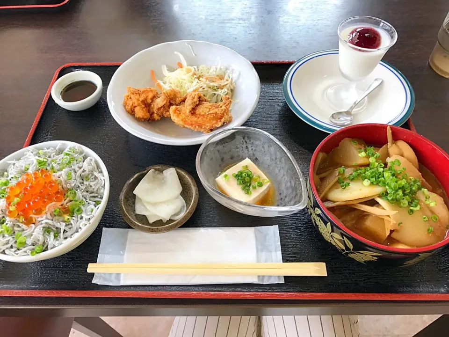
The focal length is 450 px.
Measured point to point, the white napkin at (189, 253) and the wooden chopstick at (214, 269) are 3 cm apart.
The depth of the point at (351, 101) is 53 cm.
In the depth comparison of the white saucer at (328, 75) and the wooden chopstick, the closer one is the wooden chopstick.
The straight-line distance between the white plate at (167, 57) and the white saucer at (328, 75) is 20 cm.
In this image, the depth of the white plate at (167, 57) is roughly 55 cm.
